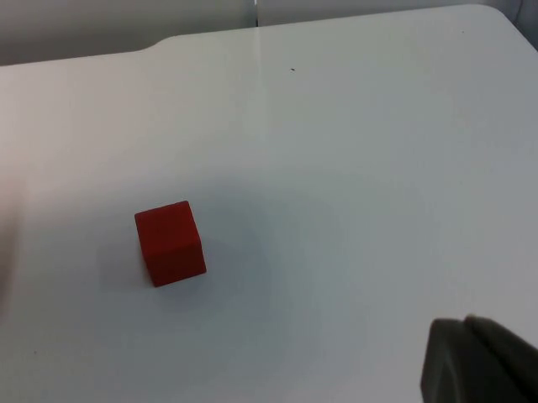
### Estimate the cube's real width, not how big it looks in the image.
5.0 cm

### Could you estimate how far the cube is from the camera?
43.1 cm

